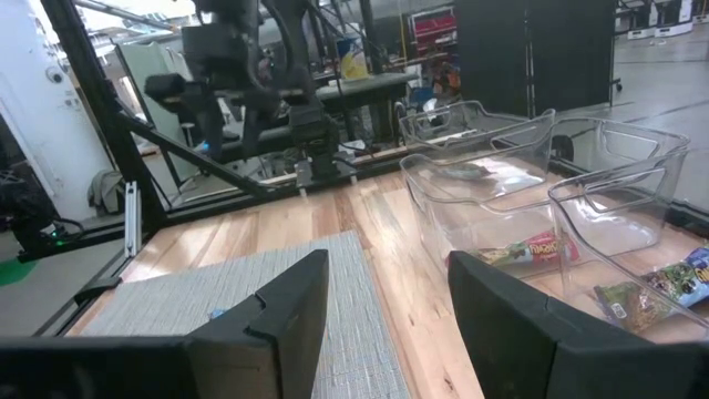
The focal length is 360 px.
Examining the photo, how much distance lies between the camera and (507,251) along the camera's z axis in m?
0.37

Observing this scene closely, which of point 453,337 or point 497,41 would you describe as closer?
point 453,337

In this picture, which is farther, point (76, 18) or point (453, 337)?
point (76, 18)

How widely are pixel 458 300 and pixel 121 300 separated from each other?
0.55 m

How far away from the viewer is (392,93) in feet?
3.92

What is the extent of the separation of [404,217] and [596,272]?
284 millimetres

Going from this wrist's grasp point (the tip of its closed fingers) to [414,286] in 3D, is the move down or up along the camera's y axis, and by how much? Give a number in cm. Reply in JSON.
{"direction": "down", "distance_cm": 7.6}

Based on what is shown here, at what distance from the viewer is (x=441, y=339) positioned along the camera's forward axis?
0.32 meters

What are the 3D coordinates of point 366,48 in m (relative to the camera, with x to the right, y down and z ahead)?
(0.044, -0.610, 1.433)

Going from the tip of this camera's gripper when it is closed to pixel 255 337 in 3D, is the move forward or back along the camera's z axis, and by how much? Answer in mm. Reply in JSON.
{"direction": "back", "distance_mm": 52}

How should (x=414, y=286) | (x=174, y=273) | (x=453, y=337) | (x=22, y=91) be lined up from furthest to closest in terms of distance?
(x=22, y=91)
(x=174, y=273)
(x=414, y=286)
(x=453, y=337)

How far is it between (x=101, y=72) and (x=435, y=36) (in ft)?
13.36

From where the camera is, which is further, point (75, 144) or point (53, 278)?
point (75, 144)

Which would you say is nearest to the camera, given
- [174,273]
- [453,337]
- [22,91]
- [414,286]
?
[453,337]

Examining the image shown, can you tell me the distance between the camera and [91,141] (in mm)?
3645

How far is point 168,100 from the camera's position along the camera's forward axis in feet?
1.35

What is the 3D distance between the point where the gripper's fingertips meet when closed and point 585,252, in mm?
250

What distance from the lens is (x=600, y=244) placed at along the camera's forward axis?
355 mm

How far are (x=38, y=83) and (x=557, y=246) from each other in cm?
450.9

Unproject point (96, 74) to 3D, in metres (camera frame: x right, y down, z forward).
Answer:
(-0.457, -0.222, 0.626)

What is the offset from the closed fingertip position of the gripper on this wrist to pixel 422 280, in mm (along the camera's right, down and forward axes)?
(65, 72, 291)

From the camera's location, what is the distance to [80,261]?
668 mm

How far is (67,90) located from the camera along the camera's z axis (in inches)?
136.94

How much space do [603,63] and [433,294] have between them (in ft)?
13.53

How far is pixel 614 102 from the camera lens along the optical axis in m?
3.69

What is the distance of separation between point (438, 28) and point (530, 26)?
104.8 centimetres

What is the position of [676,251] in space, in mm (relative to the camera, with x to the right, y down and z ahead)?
(325, 51, 358)
